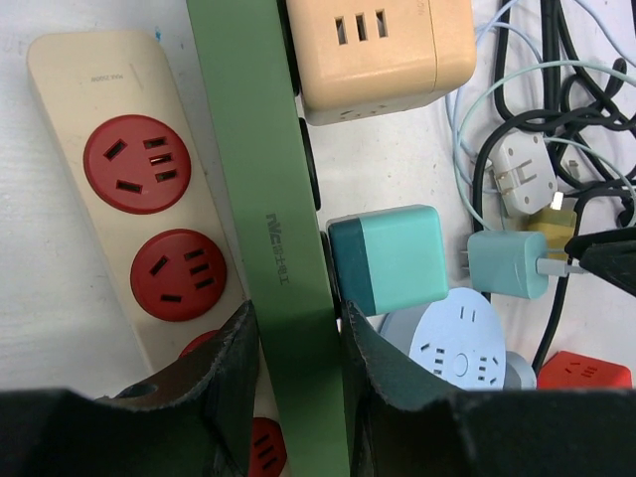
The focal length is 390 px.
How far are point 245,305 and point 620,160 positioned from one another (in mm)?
491

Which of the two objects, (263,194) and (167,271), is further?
(167,271)

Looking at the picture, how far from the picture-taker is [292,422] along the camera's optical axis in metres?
0.14

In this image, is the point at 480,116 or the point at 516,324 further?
the point at 516,324

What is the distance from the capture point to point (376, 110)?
0.467 feet

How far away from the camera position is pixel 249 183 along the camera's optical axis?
0.13 m

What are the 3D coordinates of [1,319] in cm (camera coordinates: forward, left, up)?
(14.5, 12.2, -2.9)

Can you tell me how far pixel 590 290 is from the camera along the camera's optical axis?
41.5 cm

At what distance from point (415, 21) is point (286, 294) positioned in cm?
9.7

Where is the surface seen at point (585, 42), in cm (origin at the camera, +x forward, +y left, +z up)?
(38.9, -26.6, 20.3)

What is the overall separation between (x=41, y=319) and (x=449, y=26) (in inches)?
7.19

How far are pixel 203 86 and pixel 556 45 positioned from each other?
0.33 m

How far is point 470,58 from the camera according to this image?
0.400ft

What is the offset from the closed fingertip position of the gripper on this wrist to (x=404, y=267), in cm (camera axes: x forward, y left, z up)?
(0.6, -4.0, 1.4)

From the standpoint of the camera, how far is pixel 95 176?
0.13 metres

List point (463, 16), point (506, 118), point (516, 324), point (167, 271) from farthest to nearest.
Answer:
point (516, 324) → point (506, 118) → point (167, 271) → point (463, 16)

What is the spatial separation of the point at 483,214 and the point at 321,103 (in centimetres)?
22.2

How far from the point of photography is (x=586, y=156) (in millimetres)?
389

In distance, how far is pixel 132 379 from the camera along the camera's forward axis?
0.17 metres

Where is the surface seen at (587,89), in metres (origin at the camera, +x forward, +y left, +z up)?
(0.374, -0.257, 0.148)

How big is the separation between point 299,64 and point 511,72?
10.81 inches

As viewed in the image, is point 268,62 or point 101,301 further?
point 101,301

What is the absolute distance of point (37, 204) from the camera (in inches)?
5.89

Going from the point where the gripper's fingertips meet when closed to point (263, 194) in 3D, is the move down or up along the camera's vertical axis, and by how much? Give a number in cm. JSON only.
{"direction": "up", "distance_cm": 4.0}

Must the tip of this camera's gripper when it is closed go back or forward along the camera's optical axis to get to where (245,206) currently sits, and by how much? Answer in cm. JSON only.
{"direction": "back", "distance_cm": 1.9}

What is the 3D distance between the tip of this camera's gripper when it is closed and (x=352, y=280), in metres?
0.02

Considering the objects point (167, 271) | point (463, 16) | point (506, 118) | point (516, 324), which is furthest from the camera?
point (516, 324)
